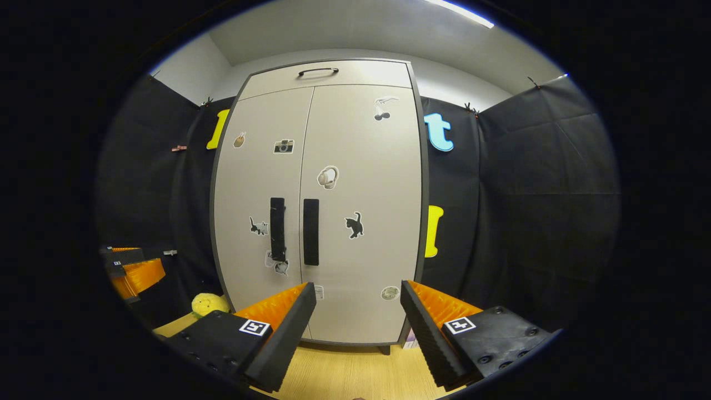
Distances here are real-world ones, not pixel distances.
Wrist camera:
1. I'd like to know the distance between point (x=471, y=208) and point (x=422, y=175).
25.6 in
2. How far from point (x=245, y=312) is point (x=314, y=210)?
9.6 in
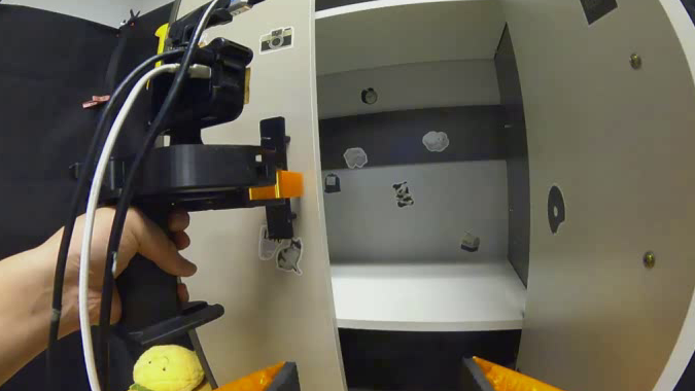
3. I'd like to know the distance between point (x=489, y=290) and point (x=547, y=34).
15.2 in
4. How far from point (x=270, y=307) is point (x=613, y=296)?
14.6 in
